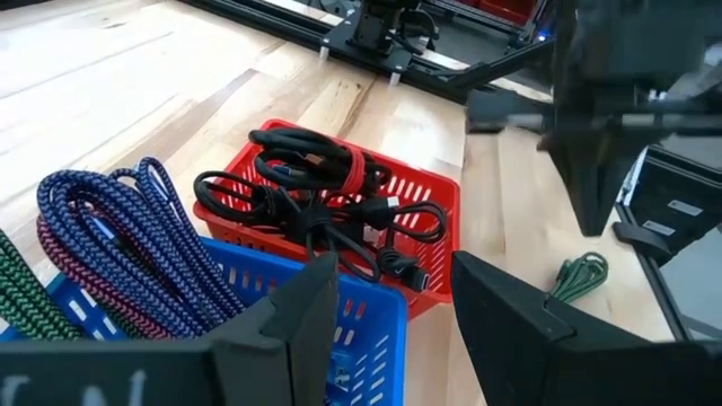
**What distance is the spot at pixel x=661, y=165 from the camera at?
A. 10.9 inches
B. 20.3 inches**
B. 20.3 inches

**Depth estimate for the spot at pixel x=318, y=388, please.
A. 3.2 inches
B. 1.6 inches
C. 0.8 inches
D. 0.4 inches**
A. 3.2 inches

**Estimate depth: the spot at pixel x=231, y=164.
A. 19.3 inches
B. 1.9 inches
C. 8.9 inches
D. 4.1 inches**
C. 8.9 inches

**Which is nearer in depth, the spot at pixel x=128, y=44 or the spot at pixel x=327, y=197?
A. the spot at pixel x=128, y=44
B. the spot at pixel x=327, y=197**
B. the spot at pixel x=327, y=197

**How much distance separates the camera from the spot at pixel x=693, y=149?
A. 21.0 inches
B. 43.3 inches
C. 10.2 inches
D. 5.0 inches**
A. 21.0 inches

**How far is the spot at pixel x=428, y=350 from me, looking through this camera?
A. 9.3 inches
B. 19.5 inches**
A. 9.3 inches

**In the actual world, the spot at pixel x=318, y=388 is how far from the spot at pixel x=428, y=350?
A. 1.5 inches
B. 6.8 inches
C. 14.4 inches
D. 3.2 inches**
B. 6.8 inches

